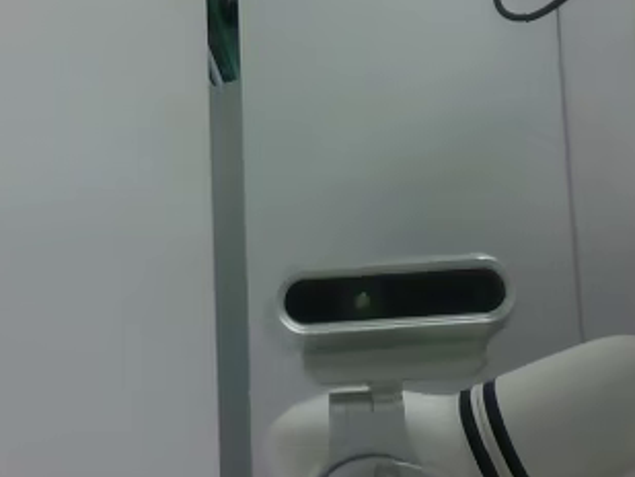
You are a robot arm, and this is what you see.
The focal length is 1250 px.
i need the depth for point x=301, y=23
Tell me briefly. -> 1.34 m or so.
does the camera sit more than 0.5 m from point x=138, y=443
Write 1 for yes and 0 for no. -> 1
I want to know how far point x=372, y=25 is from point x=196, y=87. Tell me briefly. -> Best guess: 0.54 m.
